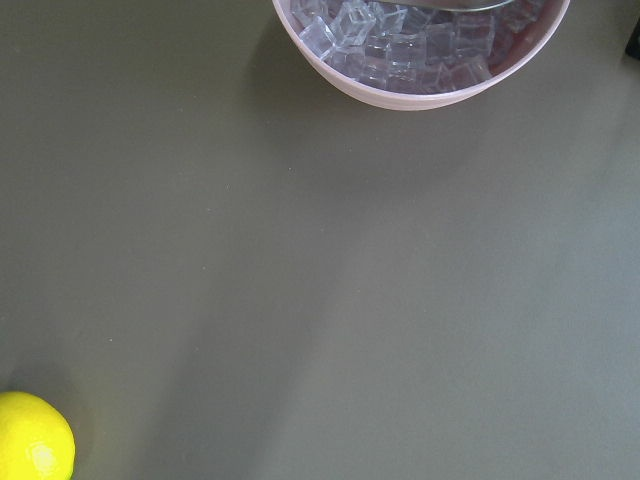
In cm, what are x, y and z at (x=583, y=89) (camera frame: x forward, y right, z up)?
(38.2, 21.7, 12.3)

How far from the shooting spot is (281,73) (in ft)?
1.29

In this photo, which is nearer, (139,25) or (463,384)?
(463,384)

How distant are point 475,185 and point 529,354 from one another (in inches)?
5.53

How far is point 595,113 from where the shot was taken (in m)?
0.38

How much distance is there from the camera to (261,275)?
14.90 inches

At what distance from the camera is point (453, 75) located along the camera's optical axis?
32.2 cm

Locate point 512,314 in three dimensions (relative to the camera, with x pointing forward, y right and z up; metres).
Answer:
(0.367, 0.152, -0.060)

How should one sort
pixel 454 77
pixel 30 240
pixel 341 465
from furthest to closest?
pixel 30 240, pixel 341 465, pixel 454 77

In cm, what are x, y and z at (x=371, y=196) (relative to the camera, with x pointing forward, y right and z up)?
(38.1, 4.1, 3.5)

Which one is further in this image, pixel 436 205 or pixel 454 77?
pixel 436 205

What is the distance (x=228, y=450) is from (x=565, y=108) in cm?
39.0

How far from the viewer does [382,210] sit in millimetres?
379

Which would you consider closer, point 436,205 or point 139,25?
point 436,205

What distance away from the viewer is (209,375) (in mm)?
373

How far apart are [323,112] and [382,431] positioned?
263mm

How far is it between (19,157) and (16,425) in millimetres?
218

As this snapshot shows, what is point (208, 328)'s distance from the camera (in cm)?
37.6

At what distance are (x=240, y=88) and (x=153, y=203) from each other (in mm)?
122

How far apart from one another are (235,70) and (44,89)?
0.552ft

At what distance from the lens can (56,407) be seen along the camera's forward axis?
0.38m

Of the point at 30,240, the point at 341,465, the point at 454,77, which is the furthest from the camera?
the point at 30,240

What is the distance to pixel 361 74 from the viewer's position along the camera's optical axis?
1.097ft
